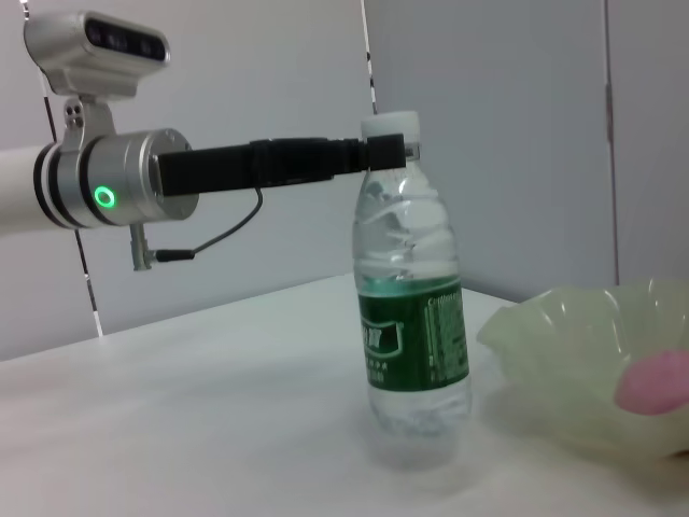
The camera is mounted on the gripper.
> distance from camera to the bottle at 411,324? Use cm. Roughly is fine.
36 cm, roughly.
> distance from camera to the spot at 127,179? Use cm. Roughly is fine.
37 cm, roughly.
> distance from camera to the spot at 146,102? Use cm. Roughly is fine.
77 cm, roughly.
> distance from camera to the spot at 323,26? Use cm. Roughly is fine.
84 cm, roughly.
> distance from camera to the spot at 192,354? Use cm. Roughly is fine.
67 cm, roughly.
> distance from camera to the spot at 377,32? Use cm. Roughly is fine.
84 cm, roughly.
